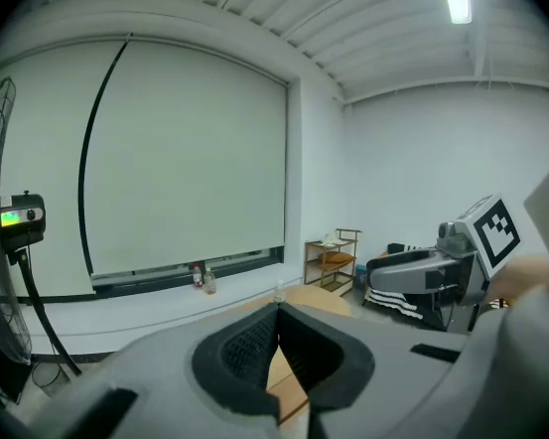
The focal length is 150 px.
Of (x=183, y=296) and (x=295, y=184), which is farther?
(x=295, y=184)

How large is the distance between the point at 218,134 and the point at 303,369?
1.44 meters

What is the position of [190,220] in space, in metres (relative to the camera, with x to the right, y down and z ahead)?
(-0.646, 0.004, 1.067)

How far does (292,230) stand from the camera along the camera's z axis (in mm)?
1617

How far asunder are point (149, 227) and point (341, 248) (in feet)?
7.24

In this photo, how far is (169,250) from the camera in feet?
3.20

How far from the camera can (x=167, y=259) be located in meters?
0.96

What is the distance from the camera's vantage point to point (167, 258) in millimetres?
964

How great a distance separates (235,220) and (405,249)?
6.578ft

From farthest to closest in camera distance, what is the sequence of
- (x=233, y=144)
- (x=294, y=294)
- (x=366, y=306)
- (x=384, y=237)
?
1. (x=384, y=237)
2. (x=366, y=306)
3. (x=233, y=144)
4. (x=294, y=294)

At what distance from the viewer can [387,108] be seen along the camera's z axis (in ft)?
5.11

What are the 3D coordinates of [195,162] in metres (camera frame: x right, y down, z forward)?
(-0.611, -0.448, 1.059)

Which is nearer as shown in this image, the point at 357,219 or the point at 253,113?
the point at 253,113

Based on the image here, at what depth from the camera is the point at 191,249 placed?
1.08m

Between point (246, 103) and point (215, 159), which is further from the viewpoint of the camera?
point (246, 103)

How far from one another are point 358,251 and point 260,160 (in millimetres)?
1846

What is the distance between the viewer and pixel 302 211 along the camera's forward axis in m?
1.52

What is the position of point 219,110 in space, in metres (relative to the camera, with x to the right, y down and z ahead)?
(-0.474, -0.954, 1.128)

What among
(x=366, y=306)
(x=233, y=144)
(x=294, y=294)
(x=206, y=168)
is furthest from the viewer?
(x=366, y=306)

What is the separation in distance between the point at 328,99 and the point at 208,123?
1.70 meters

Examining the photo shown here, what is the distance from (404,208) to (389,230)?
357mm

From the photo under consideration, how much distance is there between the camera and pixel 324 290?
1.01 m

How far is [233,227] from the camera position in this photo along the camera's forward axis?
130.0 centimetres
